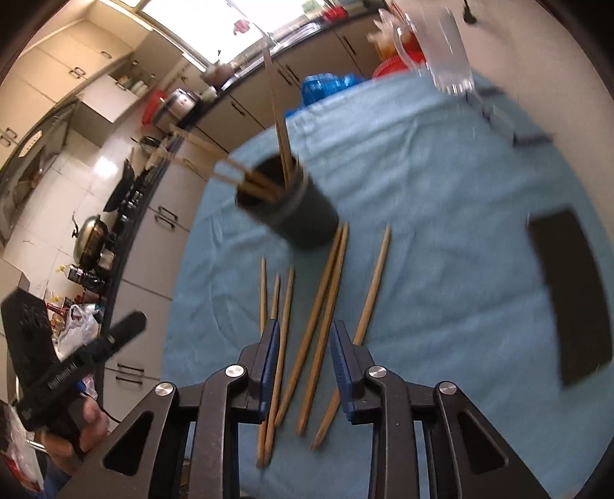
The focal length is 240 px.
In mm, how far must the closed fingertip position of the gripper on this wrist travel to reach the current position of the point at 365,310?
101

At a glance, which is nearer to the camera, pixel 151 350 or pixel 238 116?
pixel 151 350

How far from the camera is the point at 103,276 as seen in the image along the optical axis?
0.81m

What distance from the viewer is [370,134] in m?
0.31

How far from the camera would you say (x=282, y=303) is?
276mm

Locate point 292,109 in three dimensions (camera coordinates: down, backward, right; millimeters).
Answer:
(-965, -1235, -64)

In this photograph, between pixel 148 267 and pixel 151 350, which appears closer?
pixel 151 350

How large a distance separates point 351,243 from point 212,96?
5.397 feet

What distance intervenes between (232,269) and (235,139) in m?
1.44

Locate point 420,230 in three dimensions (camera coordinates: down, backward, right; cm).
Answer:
(-3.5, -21.6, 11.8)

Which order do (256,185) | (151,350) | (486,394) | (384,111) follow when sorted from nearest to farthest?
(486,394) < (256,185) < (384,111) < (151,350)

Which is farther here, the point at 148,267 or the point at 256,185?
the point at 148,267

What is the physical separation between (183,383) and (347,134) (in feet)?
1.61

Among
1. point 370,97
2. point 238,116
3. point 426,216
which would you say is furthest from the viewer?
point 238,116

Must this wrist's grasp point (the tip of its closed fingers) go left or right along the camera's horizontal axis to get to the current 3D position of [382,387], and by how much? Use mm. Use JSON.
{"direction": "right", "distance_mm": 25}

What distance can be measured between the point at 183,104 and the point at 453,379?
180.0cm

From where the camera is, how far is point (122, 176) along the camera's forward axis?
36.96 inches

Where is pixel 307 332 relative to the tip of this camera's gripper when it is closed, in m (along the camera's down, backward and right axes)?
(0.033, -0.107, 0.003)

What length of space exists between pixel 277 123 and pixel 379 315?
0.677 ft

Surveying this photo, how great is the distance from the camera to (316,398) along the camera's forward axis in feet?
0.67

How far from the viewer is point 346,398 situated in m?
0.07

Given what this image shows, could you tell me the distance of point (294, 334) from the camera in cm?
25.0

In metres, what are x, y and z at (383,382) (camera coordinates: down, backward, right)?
(0.039, -0.069, 0.027)

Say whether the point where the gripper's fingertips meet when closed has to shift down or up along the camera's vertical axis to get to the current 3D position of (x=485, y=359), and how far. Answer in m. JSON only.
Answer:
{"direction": "down", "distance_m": 0.039}

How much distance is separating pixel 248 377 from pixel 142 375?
1039 mm

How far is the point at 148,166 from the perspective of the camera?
4.109 ft

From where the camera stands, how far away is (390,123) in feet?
0.96
